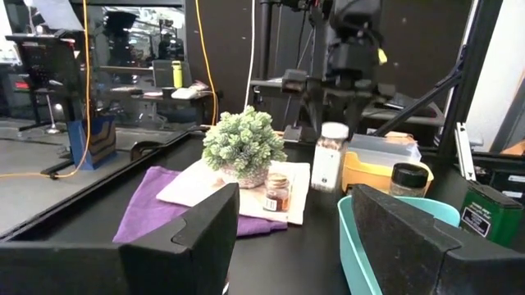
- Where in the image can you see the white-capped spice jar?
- (x=330, y=156)
